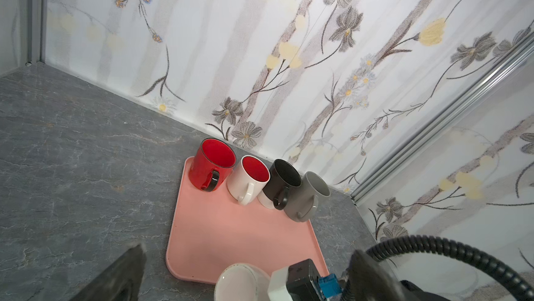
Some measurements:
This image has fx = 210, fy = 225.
In this shot, the vertical image direction of the pink tray at 222,233 with respect to the dark mug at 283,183 is down.
On the horizontal axis of the image, the gripper is positioned relative to the dark mug on the left.
With respect to the pink tray at 222,233, the fingertips show up on the right side of the frame.
